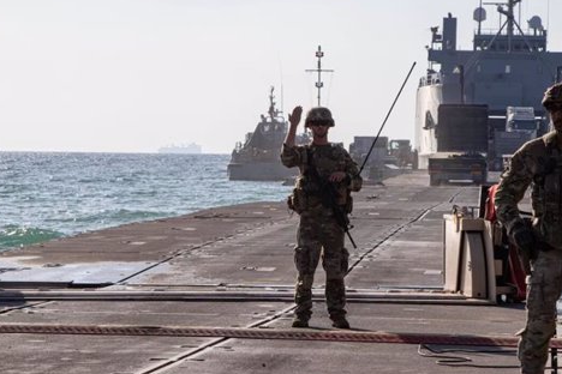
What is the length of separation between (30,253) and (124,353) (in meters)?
14.8

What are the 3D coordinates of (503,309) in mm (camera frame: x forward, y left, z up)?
(16353, -2343, -1295)

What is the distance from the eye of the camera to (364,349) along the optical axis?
1253 centimetres

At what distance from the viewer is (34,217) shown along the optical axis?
7289 centimetres

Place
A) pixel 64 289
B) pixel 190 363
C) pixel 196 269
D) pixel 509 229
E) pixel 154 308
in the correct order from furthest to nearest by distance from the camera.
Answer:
pixel 196 269 > pixel 64 289 > pixel 154 308 > pixel 190 363 > pixel 509 229

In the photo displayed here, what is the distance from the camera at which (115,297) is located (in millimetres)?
17295

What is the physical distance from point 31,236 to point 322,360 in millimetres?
46491

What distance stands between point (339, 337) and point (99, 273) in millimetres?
8940

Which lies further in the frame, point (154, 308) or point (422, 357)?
point (154, 308)

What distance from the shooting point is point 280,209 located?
5067 cm

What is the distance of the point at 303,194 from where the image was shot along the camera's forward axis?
14.0 m

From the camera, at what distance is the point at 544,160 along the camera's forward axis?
9.36 metres

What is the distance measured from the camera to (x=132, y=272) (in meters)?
21.9

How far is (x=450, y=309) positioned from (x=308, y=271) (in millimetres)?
2864

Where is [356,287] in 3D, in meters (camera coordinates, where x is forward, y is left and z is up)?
(20.13, -0.97, -1.30)

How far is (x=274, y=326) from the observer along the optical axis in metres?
14.4

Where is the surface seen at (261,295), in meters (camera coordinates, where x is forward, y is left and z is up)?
(17.56, 0.22, -1.22)

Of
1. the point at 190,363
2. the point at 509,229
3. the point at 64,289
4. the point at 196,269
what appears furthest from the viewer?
the point at 196,269

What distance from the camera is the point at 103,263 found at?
2420 cm

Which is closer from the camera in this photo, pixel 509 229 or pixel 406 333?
pixel 509 229

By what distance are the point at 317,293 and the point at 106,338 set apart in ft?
18.6

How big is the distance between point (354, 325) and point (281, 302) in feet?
9.31

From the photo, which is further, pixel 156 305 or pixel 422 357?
pixel 156 305
